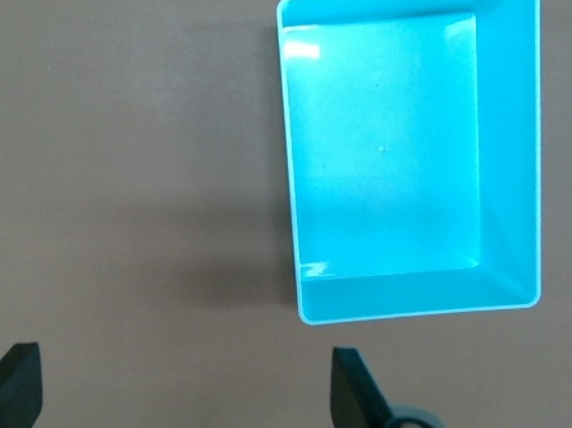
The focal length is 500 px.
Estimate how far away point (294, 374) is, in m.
0.602
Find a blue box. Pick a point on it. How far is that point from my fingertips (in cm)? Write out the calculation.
Where the fingertips would meet: pixel (190, 359), depth ≈ 16.4 cm
Blue box: pixel (412, 100), depth ≈ 56.1 cm
Ahead = object depth - fingertip depth = 56.1 - 16.4 = 39.7 cm
Right of the fingertips ≈ 22.6 cm
Down from the fingertips ≈ -15.0 cm
Straight-line distance = √(ahead² + right² + down²) = √(39.7² + 22.6² + (-15.0)²) = 48.1 cm
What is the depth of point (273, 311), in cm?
59.3
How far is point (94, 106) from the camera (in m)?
0.567
